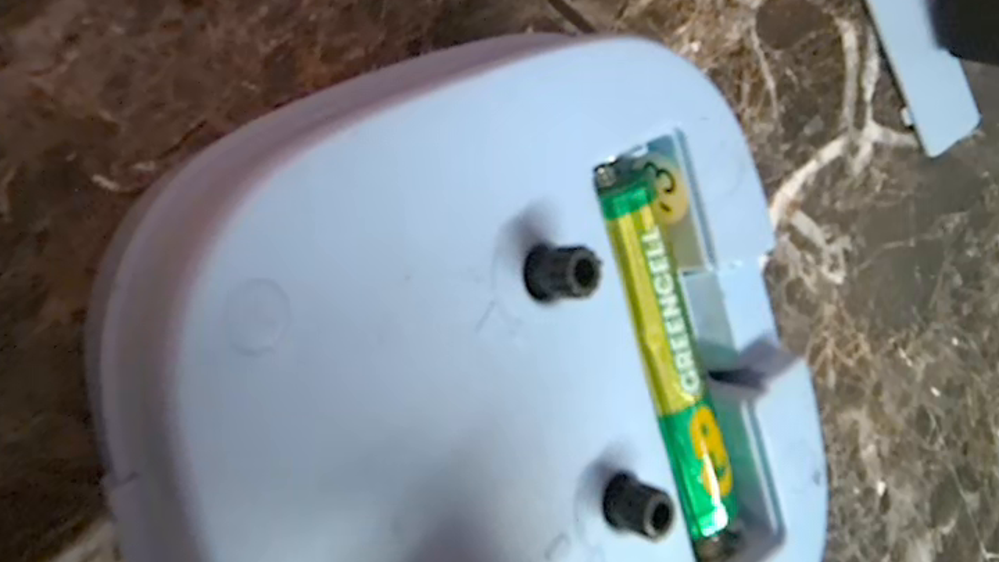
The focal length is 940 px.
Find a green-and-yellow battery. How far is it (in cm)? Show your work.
Location: (691, 436)
Endpoints: (620, 164), (720, 539)
Size in pixels = √((720 − 620)² + (539 − 164)²) = 388 px
True size ≈ 4.9 cm
Depth = focal length × true size ÷ size in pixels = 940 × 4.9 ÷ 388 = 11.9 cm
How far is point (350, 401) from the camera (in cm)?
9.5
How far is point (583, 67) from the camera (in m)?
0.12
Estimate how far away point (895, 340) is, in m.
0.21
